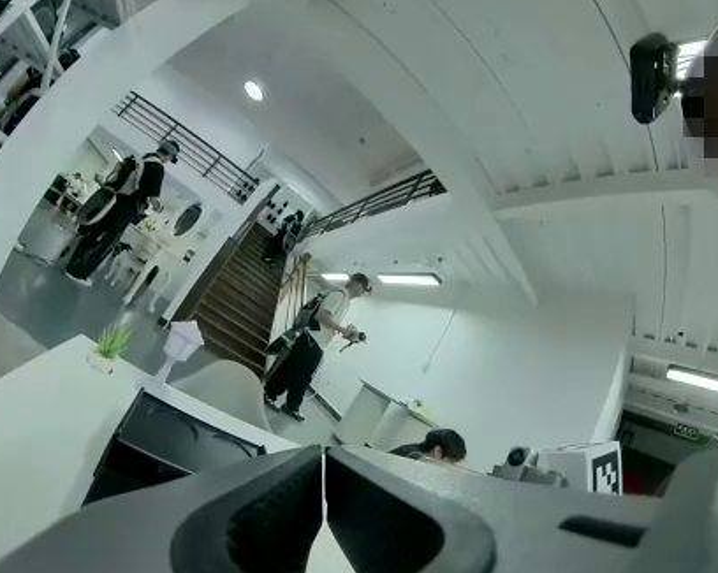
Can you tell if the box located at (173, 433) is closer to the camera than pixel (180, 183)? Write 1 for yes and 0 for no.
1

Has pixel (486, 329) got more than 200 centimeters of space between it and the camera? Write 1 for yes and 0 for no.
1

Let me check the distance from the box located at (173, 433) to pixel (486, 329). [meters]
3.136 meters

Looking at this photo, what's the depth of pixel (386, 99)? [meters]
1.595 meters

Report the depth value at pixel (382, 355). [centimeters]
373.0 centimeters

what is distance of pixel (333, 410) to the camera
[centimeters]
367.9 centimeters

